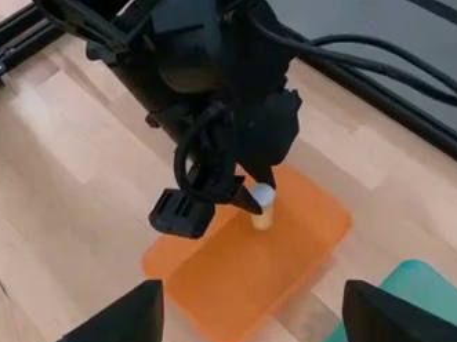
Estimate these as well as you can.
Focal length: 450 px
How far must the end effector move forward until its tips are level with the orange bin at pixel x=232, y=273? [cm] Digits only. 34.7
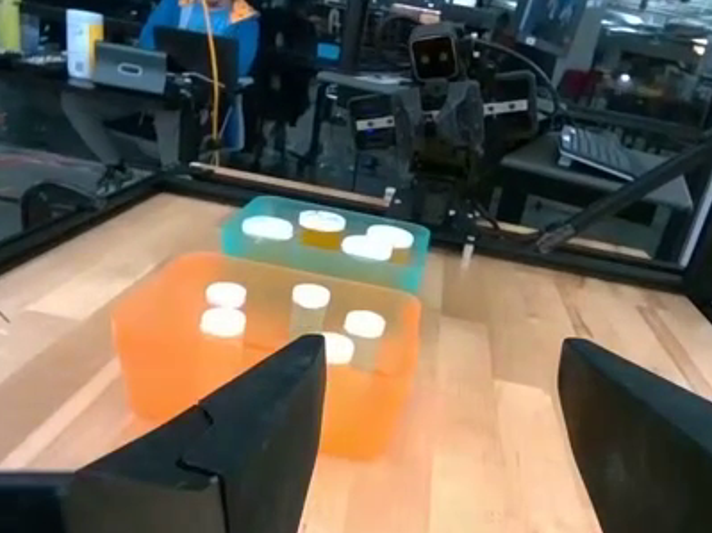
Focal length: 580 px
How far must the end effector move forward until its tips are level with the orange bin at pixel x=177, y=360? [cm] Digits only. 21.0
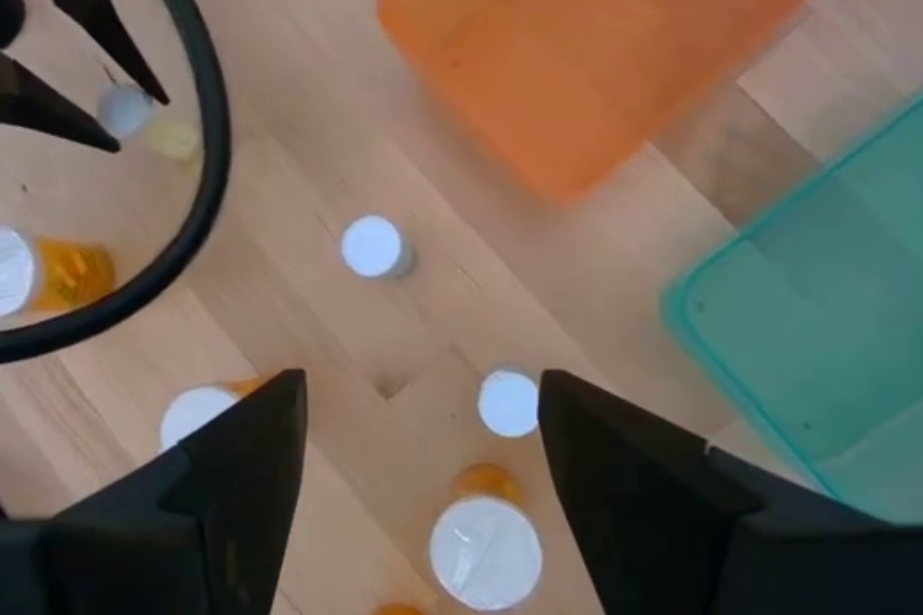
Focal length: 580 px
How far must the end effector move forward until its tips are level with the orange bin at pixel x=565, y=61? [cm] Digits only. 22.6
